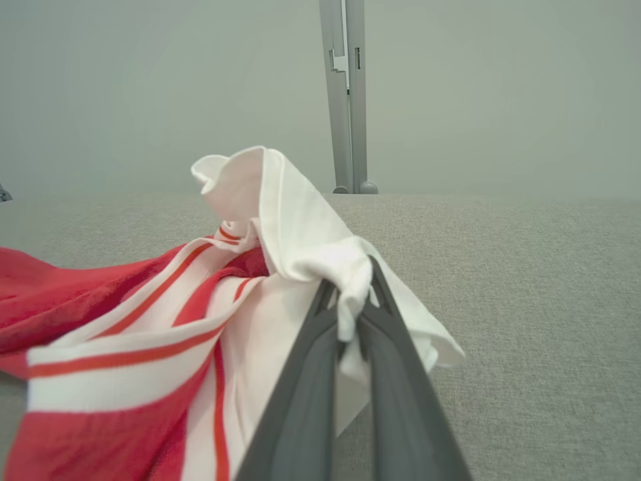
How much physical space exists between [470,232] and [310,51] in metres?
0.460

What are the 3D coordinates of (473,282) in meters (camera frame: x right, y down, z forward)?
(0.119, 0.033, 0.249)

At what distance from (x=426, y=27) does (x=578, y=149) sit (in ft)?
1.174

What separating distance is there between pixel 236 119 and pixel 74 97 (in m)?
0.378

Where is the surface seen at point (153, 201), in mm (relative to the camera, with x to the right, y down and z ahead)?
(-217, -51, 443)

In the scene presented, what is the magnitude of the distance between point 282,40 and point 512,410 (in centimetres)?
63.2

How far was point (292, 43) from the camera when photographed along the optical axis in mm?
583

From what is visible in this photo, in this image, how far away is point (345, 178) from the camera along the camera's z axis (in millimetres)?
715

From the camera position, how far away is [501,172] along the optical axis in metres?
0.634

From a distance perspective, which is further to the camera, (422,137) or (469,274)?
(422,137)

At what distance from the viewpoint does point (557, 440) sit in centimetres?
15.5

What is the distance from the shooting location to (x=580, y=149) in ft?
1.884

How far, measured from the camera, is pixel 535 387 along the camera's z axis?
17.8 centimetres

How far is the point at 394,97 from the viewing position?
60.8cm

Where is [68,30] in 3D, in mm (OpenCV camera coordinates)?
(-498, -415, 655)

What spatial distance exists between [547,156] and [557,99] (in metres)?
0.105

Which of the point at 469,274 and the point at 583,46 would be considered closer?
the point at 469,274

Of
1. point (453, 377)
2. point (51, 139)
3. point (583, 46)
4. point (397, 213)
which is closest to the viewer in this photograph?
point (453, 377)

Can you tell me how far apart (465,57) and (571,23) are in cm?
16.3

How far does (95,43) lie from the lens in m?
0.660

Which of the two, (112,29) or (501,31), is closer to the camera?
(501,31)

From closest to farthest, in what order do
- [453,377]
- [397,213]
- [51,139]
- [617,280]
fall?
[453,377] < [617,280] < [397,213] < [51,139]

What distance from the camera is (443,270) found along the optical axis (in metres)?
0.263
